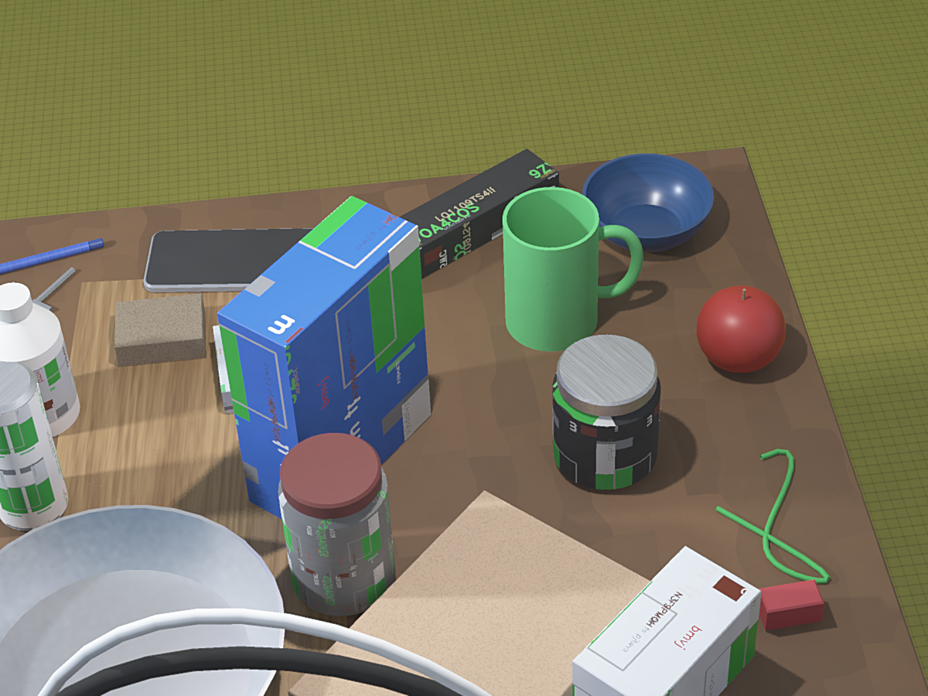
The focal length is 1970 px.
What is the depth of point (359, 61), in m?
3.18
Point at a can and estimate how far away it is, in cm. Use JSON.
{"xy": [27, 454], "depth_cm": 141.4}
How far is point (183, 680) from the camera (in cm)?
136.5
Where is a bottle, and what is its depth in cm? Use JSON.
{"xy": [39, 353], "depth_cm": 148.2}
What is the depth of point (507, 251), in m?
1.54
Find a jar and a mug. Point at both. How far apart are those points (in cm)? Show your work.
Jar: pixel (605, 412), depth ≈ 142.0 cm
Mug: pixel (561, 275), depth ≈ 153.2 cm
Gap across the image ≈ 10.6 cm
Depth gap = 153.2 − 142.0 = 11.2 cm
Straight-line distance = √(gap across the image² + depth gap²) = √(10.6² + 11.2²) = 15.4 cm
